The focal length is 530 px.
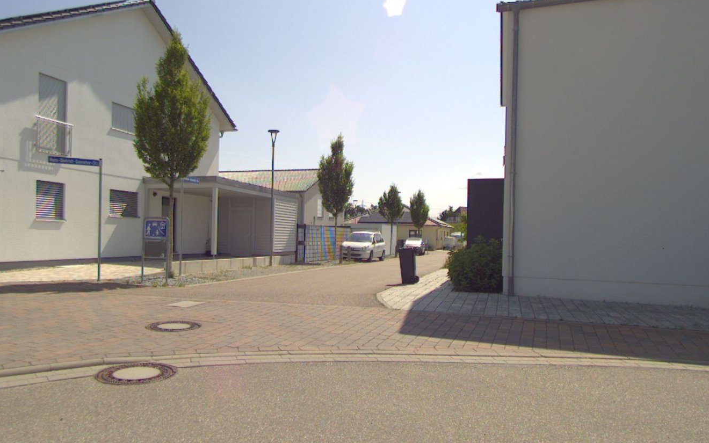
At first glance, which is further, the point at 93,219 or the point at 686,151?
the point at 93,219

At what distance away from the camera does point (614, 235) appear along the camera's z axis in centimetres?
1125

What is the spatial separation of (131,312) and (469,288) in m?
7.25

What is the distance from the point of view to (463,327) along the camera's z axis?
7736 mm

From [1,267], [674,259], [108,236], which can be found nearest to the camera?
[674,259]

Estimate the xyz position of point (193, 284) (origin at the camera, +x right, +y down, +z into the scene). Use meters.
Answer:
(-3.84, 1.43, 12.22)

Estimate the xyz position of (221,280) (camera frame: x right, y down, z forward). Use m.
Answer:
(-3.49, 1.47, 13.47)

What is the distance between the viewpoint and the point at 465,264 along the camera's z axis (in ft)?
40.3

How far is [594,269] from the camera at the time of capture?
11327 millimetres

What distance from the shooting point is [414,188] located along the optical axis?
185ft

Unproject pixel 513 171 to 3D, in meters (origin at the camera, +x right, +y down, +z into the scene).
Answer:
(3.37, -1.03, 11.77)

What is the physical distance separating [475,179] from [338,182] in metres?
12.8

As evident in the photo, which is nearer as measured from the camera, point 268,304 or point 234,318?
point 234,318

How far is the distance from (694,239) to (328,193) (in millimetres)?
18702

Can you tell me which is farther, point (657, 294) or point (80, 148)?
point (80, 148)

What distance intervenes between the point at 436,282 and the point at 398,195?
29.2 meters

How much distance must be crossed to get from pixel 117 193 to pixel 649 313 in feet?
52.7

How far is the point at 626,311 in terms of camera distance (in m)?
9.43

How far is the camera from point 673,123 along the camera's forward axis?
435 inches

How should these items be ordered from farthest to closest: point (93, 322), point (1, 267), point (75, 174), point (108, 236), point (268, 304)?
1. point (108, 236)
2. point (75, 174)
3. point (1, 267)
4. point (268, 304)
5. point (93, 322)

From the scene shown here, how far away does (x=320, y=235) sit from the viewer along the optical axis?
2965 centimetres

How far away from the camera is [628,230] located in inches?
441

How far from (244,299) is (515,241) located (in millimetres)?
5944
